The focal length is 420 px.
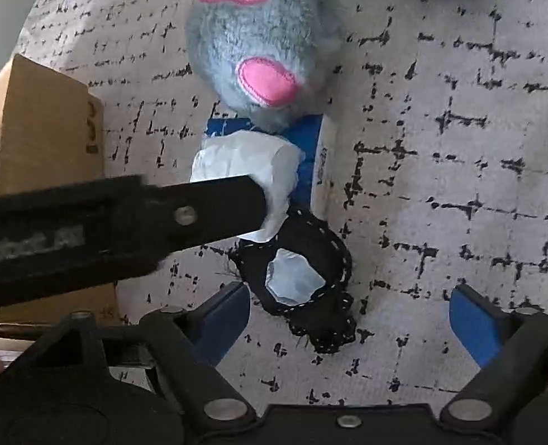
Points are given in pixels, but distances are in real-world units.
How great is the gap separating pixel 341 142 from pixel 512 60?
0.10 m

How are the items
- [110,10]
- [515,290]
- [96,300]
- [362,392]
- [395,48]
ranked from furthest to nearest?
[110,10]
[96,300]
[395,48]
[362,392]
[515,290]

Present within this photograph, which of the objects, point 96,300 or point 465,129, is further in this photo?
point 96,300

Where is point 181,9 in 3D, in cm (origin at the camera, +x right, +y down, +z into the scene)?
(-8.0, -16.7, 29.9)

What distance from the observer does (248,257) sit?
0.20m

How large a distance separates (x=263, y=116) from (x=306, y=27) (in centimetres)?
4.5

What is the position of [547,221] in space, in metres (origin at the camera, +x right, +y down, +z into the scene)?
(0.119, 0.001, 0.155)

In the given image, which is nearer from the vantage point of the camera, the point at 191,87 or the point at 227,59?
the point at 227,59

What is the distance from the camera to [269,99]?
0.18 metres

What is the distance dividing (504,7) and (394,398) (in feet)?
0.69

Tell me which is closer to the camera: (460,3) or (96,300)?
(460,3)

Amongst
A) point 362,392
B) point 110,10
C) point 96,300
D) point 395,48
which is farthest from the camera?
point 110,10

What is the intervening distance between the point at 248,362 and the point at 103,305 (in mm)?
115

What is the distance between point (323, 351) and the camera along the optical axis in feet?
0.61

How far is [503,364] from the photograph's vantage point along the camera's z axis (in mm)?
65

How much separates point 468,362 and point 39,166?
10.90 inches

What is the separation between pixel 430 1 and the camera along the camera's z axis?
0.646ft

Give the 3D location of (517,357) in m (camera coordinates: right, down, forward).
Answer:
(0.044, 0.027, 0.066)

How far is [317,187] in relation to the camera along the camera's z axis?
7.46 inches

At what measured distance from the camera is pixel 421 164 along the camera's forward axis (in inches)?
7.36

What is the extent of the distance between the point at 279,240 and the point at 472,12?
0.16 m

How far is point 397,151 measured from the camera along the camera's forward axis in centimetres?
19.3

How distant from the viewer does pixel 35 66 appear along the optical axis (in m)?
0.26
